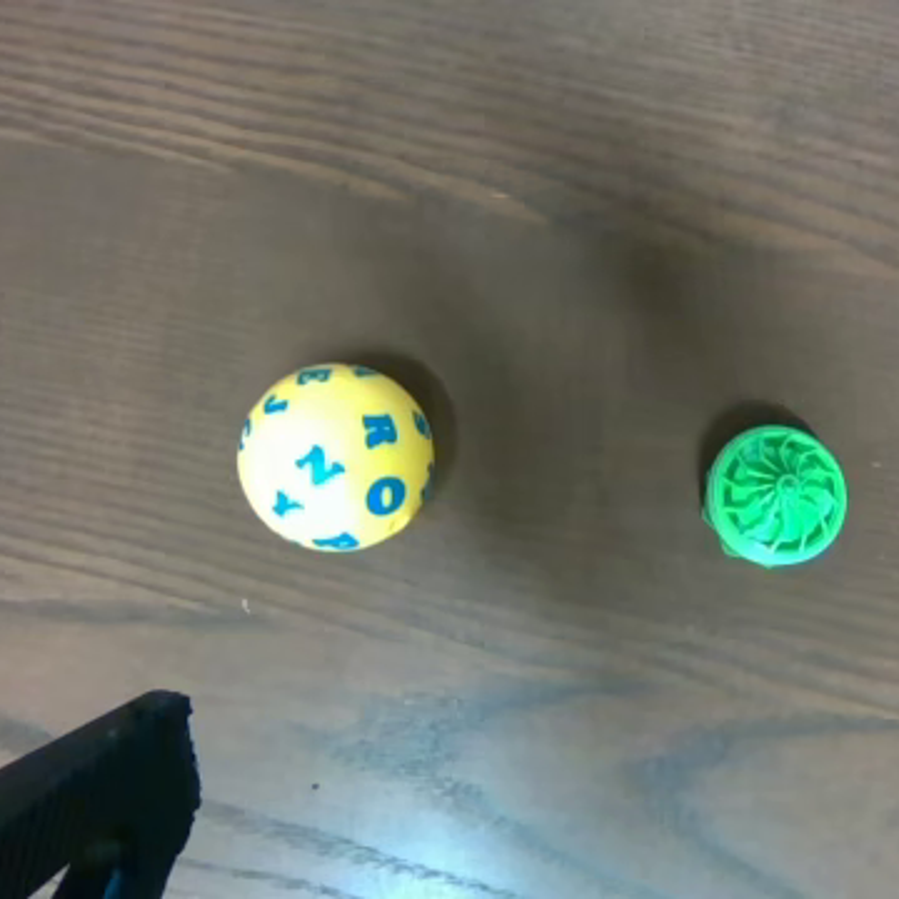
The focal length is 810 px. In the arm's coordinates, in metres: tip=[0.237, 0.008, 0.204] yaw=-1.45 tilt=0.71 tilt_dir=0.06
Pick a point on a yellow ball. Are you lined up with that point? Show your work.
Yellow ball: pixel (333, 448)
Spot straight below the gripper: (533, 682)
Error right in the picture ≈ -0.066 m
Error up in the picture ≈ 0.073 m
Picture right, in the arm's axes = (cos(yaw), sin(yaw)) = (cos(-1.45), sin(-1.45)) = (0.121, -0.993)
Picture up, in the arm's axes = (-sin(yaw), cos(yaw)) = (0.993, 0.121)
Move = error right × picture right + error up × picture up = -0.066 × (0.121, -0.993) + 0.073 × (0.993, 0.121) = (0.065, 0.074) m
Goal = tip + move = (0.237, 0.008) + (0.065, 0.074) = (0.302, 0.082) m
Length of the move = √(0.065² + 0.074²) = 0.098 m
Lined up (within 0.02 m)? 0.098 ≥ 0.02, so no
